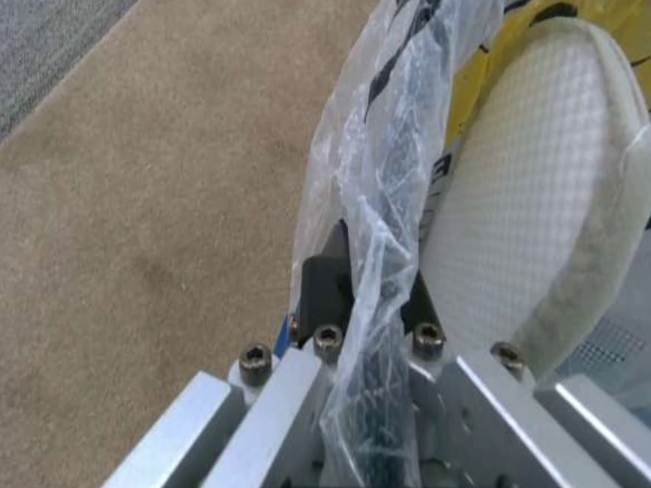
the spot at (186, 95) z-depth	0.527 meters
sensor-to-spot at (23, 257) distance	0.416 meters
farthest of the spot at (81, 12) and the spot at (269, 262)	the spot at (81, 12)
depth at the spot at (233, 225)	0.469 meters
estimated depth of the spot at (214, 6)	0.596 meters
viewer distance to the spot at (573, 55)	0.135 meters
